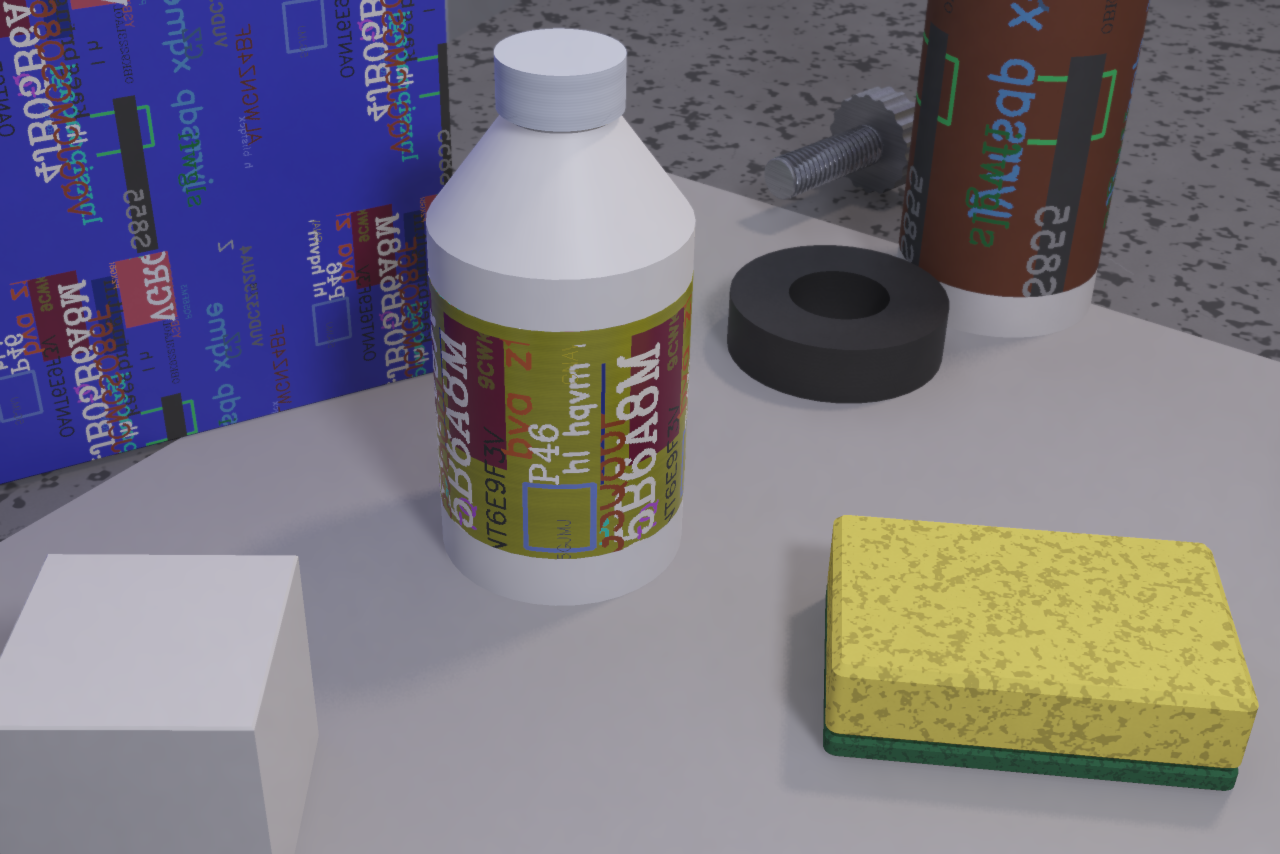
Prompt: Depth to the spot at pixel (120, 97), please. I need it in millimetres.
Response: Approx. 421 millimetres

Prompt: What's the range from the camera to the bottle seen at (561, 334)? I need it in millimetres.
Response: Approx. 376 millimetres

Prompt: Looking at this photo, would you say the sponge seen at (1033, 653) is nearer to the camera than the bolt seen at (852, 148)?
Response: Yes

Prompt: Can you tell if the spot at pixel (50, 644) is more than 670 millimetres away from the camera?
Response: No

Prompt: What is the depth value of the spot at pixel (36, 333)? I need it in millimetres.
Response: Approx. 441 millimetres

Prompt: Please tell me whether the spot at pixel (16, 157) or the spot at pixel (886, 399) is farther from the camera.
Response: The spot at pixel (886, 399)

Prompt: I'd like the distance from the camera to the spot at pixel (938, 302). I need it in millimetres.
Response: Approx. 519 millimetres

